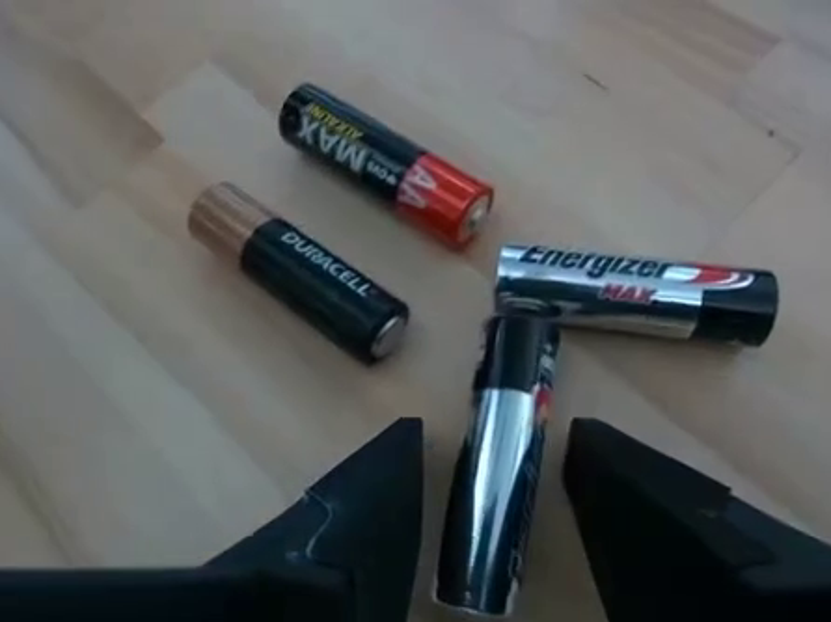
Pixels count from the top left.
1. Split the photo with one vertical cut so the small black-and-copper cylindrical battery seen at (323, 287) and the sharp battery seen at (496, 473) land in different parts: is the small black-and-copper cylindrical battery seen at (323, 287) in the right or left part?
left
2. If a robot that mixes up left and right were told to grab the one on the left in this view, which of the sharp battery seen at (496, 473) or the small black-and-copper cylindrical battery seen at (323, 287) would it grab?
the sharp battery
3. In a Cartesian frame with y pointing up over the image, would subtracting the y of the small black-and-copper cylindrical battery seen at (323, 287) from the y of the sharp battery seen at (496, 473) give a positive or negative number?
negative
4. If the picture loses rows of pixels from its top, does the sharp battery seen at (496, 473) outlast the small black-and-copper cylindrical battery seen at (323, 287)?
yes
